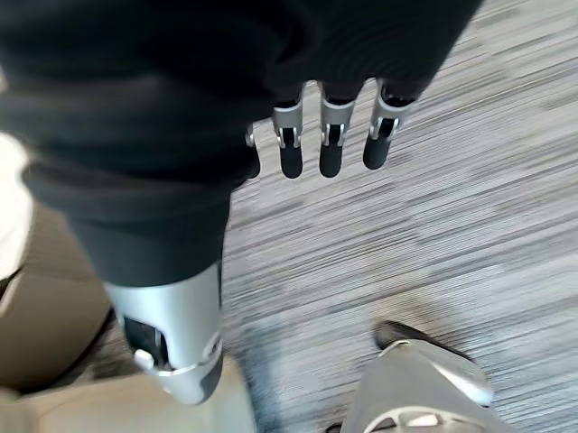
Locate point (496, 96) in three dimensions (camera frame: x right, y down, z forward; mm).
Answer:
(507, -308, 657)

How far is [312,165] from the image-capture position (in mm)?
729

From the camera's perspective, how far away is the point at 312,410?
0.552 m

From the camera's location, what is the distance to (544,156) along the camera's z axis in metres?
0.591

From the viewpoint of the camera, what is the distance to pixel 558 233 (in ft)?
1.783

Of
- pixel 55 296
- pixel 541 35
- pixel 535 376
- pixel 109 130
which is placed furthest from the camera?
pixel 541 35

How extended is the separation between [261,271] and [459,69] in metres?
0.694

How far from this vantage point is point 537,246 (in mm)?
546

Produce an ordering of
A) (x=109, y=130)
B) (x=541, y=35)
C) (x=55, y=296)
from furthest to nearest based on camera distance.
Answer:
(x=541, y=35), (x=55, y=296), (x=109, y=130)

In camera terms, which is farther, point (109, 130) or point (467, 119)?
point (467, 119)

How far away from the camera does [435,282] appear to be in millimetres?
571

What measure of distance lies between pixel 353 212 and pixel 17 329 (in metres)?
0.701

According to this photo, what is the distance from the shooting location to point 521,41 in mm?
685

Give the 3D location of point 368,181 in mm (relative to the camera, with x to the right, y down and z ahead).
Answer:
(217, -115, 673)

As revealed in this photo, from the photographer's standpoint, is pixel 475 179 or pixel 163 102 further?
pixel 475 179

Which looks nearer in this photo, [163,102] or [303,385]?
[163,102]

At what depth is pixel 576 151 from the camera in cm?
57.7

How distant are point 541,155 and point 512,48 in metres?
0.303

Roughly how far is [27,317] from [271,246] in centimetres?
49.4

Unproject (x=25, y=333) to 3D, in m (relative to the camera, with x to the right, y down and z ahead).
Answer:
(-0.468, 0.193, 0.531)

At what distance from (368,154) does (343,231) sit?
1.610ft

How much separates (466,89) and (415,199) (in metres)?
0.309

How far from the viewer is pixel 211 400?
482mm
